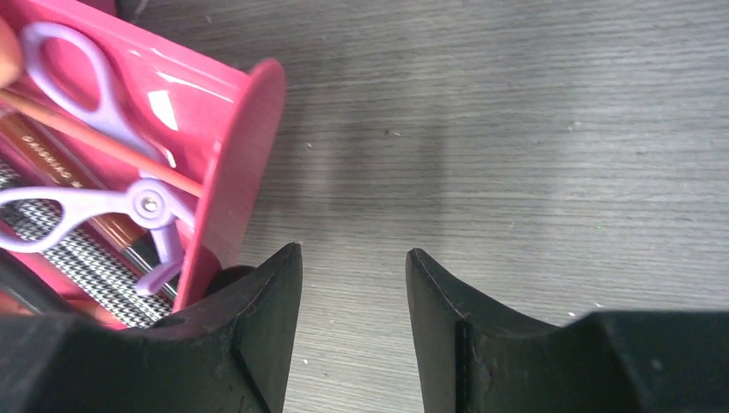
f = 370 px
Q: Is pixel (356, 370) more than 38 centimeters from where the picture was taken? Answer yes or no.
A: no
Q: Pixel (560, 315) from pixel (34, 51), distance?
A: approx. 23.3 centimeters
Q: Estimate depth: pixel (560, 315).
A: approx. 17.3 centimeters
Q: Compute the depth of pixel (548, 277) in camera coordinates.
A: approx. 17.0 centimeters
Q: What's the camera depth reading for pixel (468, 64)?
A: approx. 15.4 centimeters
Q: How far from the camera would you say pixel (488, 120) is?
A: approx. 15.8 centimeters
